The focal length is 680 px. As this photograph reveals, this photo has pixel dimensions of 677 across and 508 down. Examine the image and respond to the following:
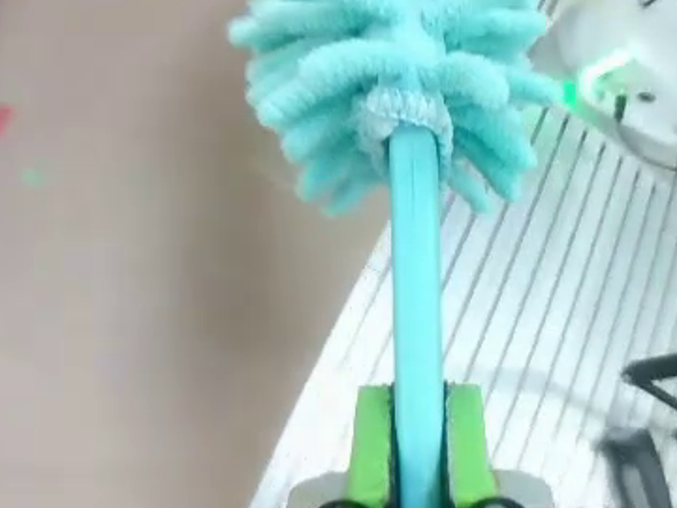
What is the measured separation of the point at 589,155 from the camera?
2.524 feet

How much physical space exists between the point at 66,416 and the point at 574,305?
0.532m

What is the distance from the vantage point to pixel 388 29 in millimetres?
131

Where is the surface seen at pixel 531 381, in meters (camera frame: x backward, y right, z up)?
(-0.678, 0.197, -0.132)

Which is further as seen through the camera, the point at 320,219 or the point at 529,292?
the point at 529,292

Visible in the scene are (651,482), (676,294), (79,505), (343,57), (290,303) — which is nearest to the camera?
(343,57)

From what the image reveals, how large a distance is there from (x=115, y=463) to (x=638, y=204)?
0.654 meters

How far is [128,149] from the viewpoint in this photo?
18.25 inches

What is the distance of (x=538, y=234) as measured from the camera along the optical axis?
0.722 m

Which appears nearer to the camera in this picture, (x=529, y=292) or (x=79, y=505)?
(x=79, y=505)

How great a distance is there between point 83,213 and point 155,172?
5.8 cm

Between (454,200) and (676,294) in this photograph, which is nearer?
(454,200)

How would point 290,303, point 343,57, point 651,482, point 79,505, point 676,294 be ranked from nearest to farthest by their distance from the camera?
1. point 343,57
2. point 79,505
3. point 290,303
4. point 651,482
5. point 676,294

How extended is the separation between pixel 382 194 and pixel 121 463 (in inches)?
10.69

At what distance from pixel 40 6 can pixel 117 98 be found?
101 mm

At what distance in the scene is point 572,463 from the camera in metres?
0.668

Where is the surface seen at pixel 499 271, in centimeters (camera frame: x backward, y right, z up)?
(-69.7, 16.7, -1.9)

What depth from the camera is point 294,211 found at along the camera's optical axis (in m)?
0.492

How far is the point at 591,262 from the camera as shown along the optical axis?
0.735 metres

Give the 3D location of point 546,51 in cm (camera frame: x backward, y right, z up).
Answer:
(-77.8, 24.8, 24.7)

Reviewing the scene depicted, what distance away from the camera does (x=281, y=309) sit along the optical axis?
47.3 cm

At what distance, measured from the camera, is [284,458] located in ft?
1.932

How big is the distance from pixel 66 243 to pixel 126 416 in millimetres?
120
